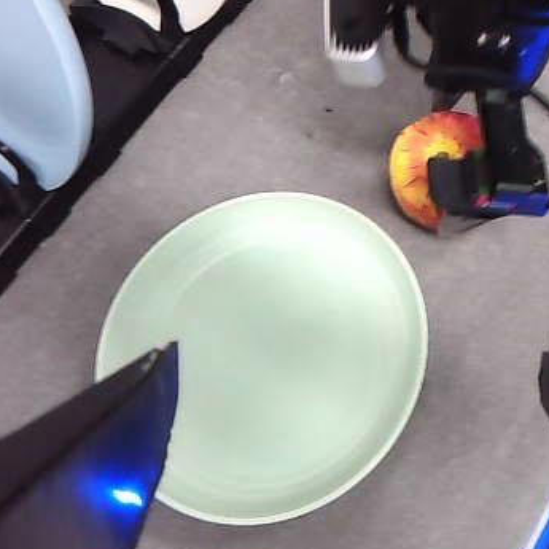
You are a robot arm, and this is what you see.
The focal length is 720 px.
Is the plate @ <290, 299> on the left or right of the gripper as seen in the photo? left
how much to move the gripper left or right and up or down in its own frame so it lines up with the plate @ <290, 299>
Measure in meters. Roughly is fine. 0.05 m left, 0.14 m down
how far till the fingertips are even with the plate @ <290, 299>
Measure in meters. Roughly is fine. ~0.30 m
